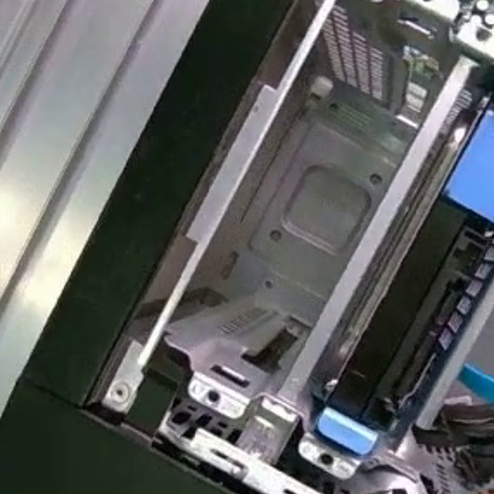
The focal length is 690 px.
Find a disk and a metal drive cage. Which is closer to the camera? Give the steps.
Disk: pixel (425, 306), depth ≈ 19.3 cm
Metal drive cage: pixel (315, 196), depth ≈ 34.6 cm
Compare the depths: 19.3 < 34.6
Answer: disk
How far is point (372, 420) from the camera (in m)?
0.196
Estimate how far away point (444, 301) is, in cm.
19.3
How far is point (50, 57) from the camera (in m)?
0.353
